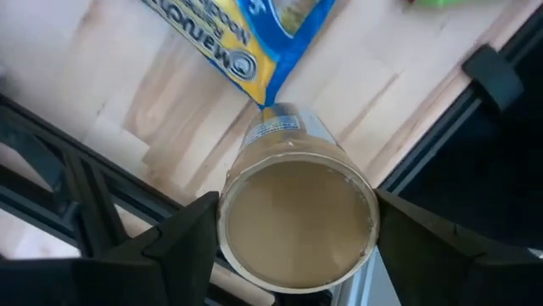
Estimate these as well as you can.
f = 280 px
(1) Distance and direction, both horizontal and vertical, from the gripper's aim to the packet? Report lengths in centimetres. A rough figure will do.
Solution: To face the packet head-on, the hand should translate 2 centimetres left and 7 centimetres up.
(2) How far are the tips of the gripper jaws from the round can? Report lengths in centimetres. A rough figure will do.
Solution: Distance from the fingertips to the round can: 1 centimetre.
